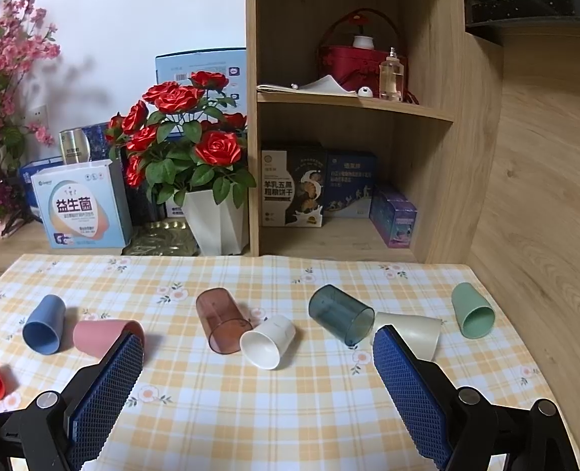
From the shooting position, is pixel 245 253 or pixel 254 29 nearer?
pixel 254 29

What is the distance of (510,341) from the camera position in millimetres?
470

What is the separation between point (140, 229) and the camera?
0.843 meters

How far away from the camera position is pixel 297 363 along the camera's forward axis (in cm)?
43.6

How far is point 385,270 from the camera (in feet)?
2.210

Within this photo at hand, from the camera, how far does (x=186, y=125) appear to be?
49.1 centimetres

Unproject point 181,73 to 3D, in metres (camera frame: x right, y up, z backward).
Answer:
(-0.286, 0.453, -0.741)

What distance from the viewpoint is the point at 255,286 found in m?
0.600

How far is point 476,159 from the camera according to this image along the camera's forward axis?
0.596 metres

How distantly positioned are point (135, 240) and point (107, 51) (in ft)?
2.076

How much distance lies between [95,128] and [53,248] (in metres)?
0.381

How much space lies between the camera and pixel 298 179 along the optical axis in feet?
2.707

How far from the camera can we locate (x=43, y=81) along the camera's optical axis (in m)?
0.745

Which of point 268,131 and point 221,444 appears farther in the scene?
point 268,131

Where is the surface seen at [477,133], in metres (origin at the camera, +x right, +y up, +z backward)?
(0.415, 0.226, -0.568)

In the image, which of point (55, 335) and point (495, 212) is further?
point (495, 212)

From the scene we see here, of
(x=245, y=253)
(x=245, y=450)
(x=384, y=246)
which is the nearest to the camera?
(x=245, y=450)

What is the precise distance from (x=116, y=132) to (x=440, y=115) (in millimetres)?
708

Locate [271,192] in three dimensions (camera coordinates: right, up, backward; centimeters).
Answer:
(-5.0, 11.5, -83.7)

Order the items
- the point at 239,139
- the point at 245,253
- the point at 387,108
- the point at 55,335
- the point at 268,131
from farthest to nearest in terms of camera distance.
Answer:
1. the point at 268,131
2. the point at 245,253
3. the point at 239,139
4. the point at 387,108
5. the point at 55,335

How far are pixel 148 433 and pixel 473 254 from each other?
0.772 metres

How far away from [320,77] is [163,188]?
490mm

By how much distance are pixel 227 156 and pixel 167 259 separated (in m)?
0.294
